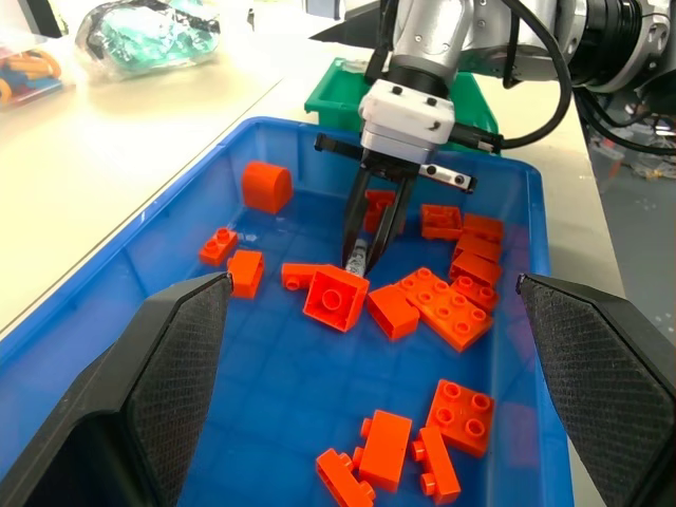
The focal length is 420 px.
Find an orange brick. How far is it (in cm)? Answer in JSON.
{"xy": [378, 462], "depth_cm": 18.6}
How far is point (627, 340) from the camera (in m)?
0.07
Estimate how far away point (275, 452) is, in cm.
20.3
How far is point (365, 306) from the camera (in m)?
0.27
